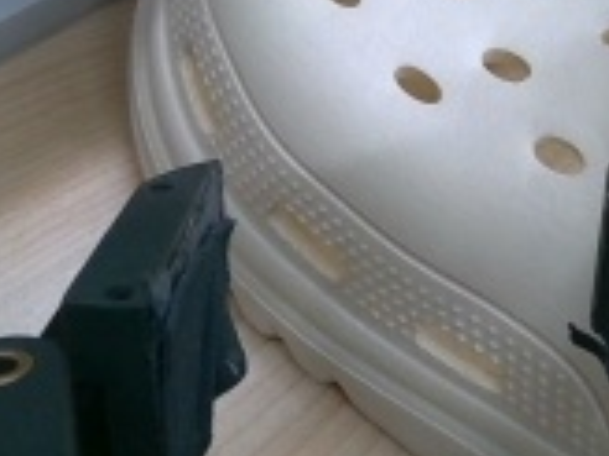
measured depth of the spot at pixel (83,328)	73 mm
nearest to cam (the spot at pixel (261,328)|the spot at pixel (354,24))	the spot at pixel (354,24)
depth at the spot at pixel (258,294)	169 mm
